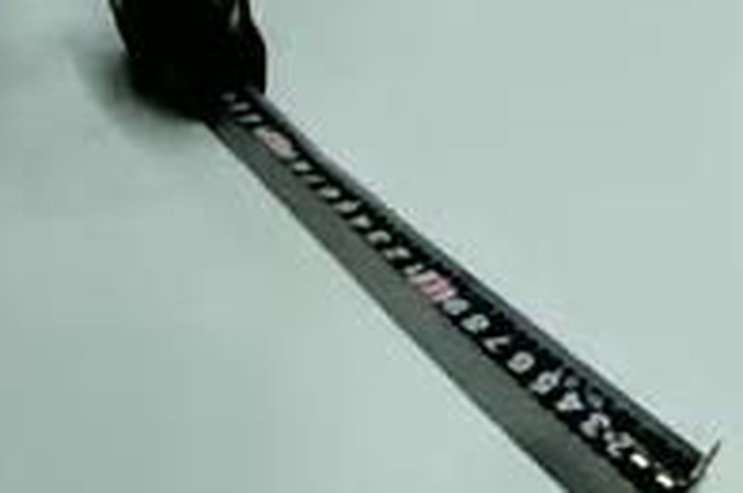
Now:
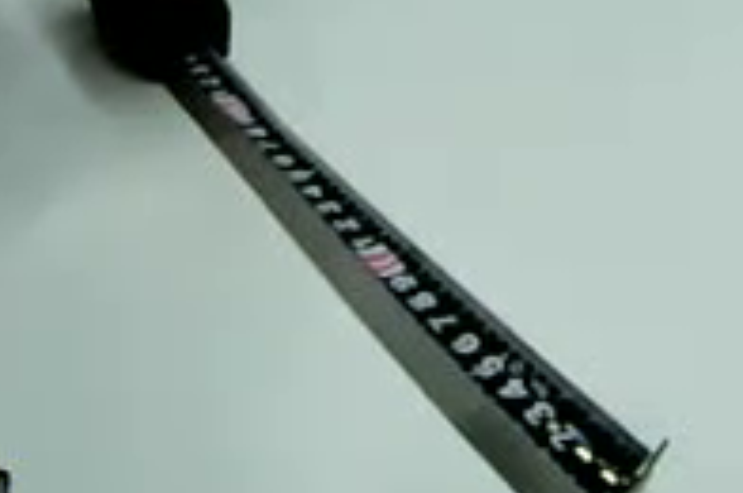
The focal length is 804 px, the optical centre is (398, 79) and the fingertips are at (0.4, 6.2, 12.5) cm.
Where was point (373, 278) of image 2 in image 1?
[426, 303]
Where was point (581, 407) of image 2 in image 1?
[635, 416]
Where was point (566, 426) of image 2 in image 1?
[621, 435]
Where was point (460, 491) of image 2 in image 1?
out of view
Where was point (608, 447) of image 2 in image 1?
[662, 453]
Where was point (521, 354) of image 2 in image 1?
[575, 369]
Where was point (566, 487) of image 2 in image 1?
[625, 492]
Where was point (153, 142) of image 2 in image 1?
[194, 176]
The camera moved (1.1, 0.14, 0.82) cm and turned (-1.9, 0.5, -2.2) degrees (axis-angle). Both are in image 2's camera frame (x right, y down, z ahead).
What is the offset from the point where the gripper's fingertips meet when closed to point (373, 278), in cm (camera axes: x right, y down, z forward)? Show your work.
In image 1: (426, 303)
Lens distortion: small
Corrected for the turn = (426, 303) rotated by (1.9, -0.5, 2.2) degrees = (411, 275)
Disparity in x = 411 - 373 = 38 px
Pixels from centre = 411 - 398 = 13 px
Depth = (focal length * move right - pixels from centre * move ahead) / disparity = (804 * 1.1 - 13 * 0.82) / 38 = (884.4 - 10.66) / 38 = 873.74 / 38 = 23.0 cm
Right of the camera = (x - centre x) * depth / focal length = (373 - 398) * 23.0 / 804 = -0.7 cm
Down from the camera = (y - centre y) * depth / focal length = (278 - 79) * 23.0 / 804 = 5.7 cm
From the fingertips = (right, down, depth) - fingertips = (-0.7, 5.7, 23.0) - (0.4, 6.2, 12.5) = (-1.1, -0.5, 10.5) cm
Between the fingers? no
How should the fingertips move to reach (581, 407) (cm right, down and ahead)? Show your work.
In image 1: (635, 416)
Lens distortion: too large to triangulate
Depth: about 19.6 cm
Right of the camera: about 4.8 cm
Down from the camera: about 8.7 cm
From the fingertips = (right, down, depth) - fingertips = (4.8, 8.7, 19.6) - (0.4, 6.2, 12.5) = (4.4, 2.5, 7.1) cm
Between the fingers? no
